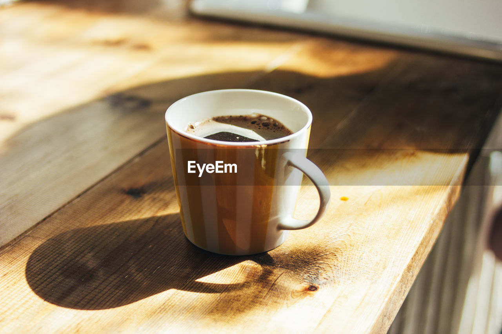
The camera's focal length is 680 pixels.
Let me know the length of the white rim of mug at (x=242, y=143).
Around 8.5 cm
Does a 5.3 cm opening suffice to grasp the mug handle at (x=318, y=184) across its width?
Yes
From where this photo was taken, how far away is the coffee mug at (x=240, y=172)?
Around 40.1 cm
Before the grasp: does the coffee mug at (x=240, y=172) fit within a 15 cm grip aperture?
Yes
